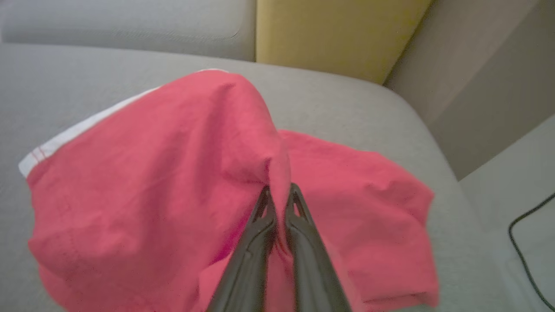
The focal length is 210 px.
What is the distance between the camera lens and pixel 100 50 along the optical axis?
0.318 meters

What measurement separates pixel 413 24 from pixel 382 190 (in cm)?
39.4

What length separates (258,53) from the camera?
0.509 m

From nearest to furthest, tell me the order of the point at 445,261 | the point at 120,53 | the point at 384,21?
the point at 445,261 → the point at 120,53 → the point at 384,21

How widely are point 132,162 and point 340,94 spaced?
1.032ft

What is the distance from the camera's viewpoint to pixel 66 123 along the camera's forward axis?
21.3 cm

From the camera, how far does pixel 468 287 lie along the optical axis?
0.183m

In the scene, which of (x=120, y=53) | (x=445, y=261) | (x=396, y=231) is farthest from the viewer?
(x=120, y=53)

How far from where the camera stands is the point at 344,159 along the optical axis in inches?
8.04

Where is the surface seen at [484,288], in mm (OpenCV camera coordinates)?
(188, 105, 183)

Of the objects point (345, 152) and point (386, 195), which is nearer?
point (386, 195)

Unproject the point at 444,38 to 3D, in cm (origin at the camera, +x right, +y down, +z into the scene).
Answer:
(30.2, -24.4, 37.2)

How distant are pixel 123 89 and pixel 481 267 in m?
0.437

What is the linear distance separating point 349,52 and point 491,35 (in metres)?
0.219

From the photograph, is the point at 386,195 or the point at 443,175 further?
the point at 443,175

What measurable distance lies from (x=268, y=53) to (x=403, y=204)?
1.364 feet

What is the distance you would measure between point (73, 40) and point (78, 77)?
27.8 cm

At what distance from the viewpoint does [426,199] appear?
0.193 meters

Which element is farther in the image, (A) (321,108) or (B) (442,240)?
(A) (321,108)

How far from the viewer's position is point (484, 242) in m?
0.215

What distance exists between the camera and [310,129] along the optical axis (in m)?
0.269

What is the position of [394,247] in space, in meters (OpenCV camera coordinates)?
(0.094, 0.060, 0.171)

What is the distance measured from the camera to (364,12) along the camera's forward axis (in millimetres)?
366
